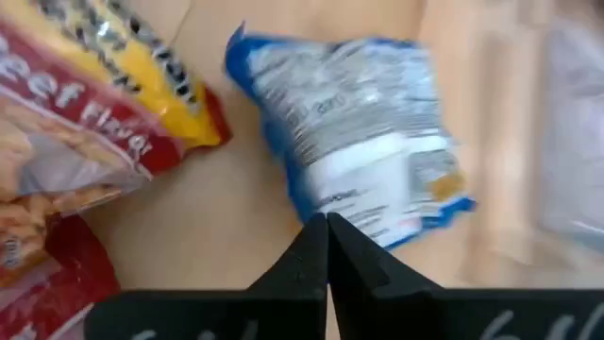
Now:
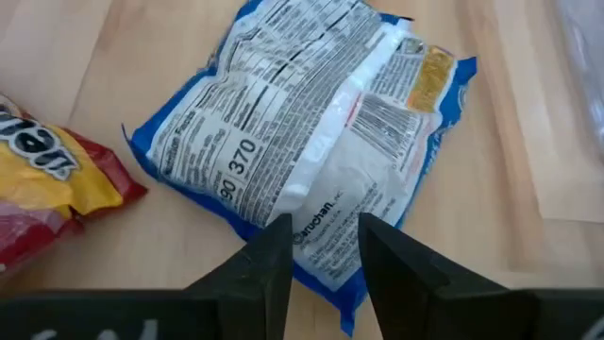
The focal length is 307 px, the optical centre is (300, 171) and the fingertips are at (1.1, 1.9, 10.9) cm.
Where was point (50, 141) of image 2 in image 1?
[183, 74]
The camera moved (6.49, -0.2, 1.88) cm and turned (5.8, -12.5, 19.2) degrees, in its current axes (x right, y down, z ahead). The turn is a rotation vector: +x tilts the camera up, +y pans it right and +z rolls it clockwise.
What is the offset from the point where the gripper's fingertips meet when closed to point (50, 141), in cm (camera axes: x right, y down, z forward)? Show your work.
In image 1: (183, 74)
Lens distortion: small
With the camera's turn undone = (183, 74) rotated by (-5.8, 12.5, -19.2) degrees = (237, 141)
Disparity in x = 237 - 50 = 187 px
Pixels from centre = 237 - 300 = -63 px
Depth = (focal length * move right - pixels from centre * move ahead) / disparity = (307 * 6.49 - (-63) * 1.88) / 187 = (1992.43 - (-118.44)) / 187 = 2110.87 / 187 = 11.3 cm
Right of the camera = (x - centre x) * depth / focal length = (50 - 300) * 11.3 / 307 = -9.2 cm
Down from the camera = (y - centre y) * depth / focal length = (141 - 171) * 11.3 / 307 = -1.1 cm
From the fingertips = (right, down, depth) - fingertips = (-9.2, -1.1, 11.3) - (1.1, 1.9, 10.9) = (-10.3, -3.0, 0.4) cm
Is that point where the fingertips would close? no
